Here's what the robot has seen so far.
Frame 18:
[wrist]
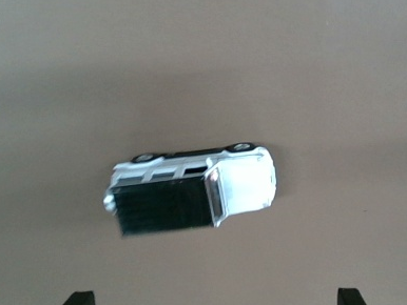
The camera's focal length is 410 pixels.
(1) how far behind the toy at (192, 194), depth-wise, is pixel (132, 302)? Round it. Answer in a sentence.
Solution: From the camera, pixel (132, 302) is more distant than the toy at (192, 194) by 0.11 m.
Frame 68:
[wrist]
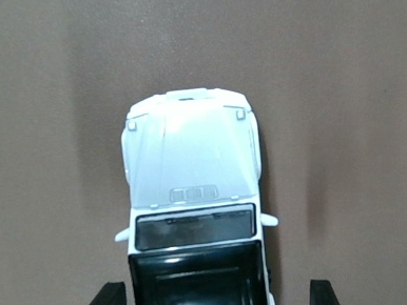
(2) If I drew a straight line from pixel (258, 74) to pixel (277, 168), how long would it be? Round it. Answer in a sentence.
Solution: Measured in 3D, the distance from pixel (258, 74) to pixel (277, 168) is 0.04 m.
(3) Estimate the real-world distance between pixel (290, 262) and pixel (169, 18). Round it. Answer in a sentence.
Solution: The segment joining pixel (290, 262) and pixel (169, 18) has a length of 0.12 m.
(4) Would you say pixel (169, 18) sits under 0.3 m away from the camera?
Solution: Yes
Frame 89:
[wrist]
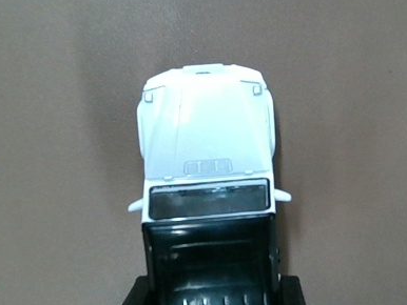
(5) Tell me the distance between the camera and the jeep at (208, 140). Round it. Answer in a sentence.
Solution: The distance from the camera to the jeep at (208, 140) is 0.14 m.
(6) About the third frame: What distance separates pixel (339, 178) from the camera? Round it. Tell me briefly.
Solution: The camera sees pixel (339, 178) at a depth of 0.17 m.
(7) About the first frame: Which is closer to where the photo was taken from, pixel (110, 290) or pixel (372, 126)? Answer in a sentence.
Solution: Out of pixel (110, 290) and pixel (372, 126), closest to the camera is pixel (372, 126).
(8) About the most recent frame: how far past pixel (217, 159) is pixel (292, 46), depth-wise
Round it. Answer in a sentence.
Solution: The additional distance from the camera to pixel (292, 46), beyond pixel (217, 159), is 0.03 m.
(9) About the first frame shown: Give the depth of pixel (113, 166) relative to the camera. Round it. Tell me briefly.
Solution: The range from the camera to pixel (113, 166) is 0.35 m.
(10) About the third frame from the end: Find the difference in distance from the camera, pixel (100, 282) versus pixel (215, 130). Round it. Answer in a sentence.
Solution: The depth offset of pixel (100, 282) relative to pixel (215, 130) is 0.06 m.
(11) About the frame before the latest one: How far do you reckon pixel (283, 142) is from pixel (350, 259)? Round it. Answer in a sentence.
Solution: In the real scene, pixel (283, 142) and pixel (350, 259) are separated by 0.06 m, point to point.
